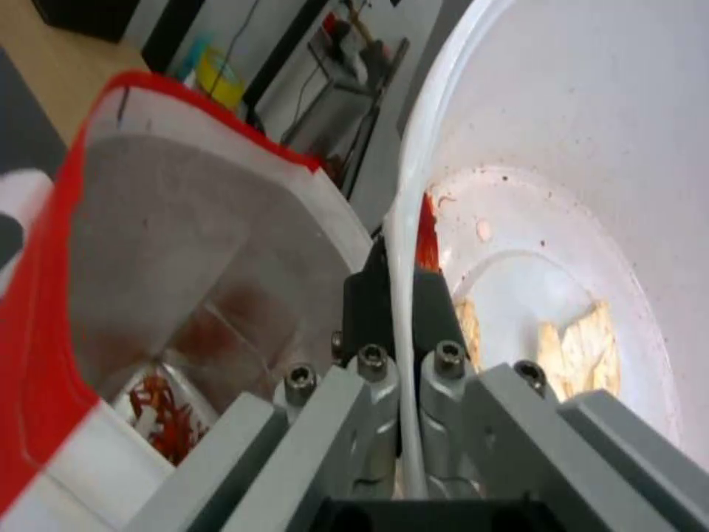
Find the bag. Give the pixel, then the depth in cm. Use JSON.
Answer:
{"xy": [162, 244], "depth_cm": 29.6}

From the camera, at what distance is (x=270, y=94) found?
1530 mm

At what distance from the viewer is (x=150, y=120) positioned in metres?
0.208

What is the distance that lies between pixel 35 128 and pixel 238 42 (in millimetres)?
721

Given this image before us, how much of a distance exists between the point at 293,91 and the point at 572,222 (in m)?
1.560

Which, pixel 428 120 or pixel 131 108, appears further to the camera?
pixel 131 108

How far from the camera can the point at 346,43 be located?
1814 mm

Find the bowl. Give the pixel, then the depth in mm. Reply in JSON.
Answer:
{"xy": [561, 148], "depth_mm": 188}

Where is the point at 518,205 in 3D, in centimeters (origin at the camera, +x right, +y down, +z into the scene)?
(8.8, -2.4, 19.3)

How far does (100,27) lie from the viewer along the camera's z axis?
0.601m

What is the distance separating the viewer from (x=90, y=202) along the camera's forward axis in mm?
215

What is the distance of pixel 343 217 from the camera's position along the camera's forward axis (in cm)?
32.1

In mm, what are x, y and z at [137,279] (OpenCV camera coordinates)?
(-188, 10, 307)

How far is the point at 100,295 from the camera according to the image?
0.283m

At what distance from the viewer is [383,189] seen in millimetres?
2701

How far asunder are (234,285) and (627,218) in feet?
1.067

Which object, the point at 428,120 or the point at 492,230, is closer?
the point at 428,120

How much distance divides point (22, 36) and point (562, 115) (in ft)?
2.246

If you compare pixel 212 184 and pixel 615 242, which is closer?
pixel 615 242
